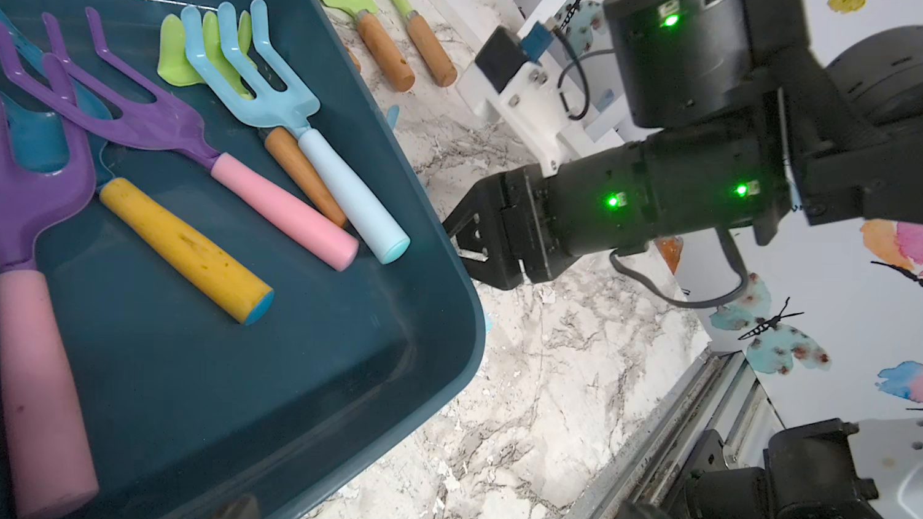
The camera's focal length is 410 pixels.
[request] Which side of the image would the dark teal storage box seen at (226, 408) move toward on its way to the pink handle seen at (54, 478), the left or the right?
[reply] left
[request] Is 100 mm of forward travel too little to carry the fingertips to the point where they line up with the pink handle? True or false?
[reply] false
